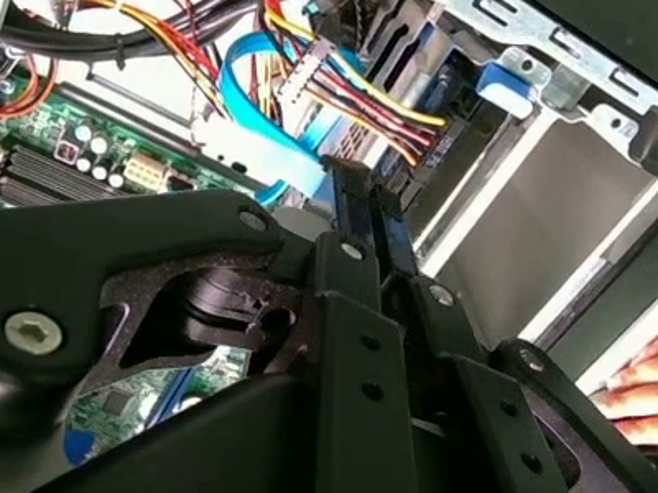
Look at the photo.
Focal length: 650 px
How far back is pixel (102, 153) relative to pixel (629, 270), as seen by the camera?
12.9 centimetres
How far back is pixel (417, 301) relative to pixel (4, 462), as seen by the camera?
5.8 centimetres
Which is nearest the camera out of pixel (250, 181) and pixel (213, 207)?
pixel (213, 207)
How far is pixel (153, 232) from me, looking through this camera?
9.6 centimetres
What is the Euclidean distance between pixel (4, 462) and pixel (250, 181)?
30.4 centimetres
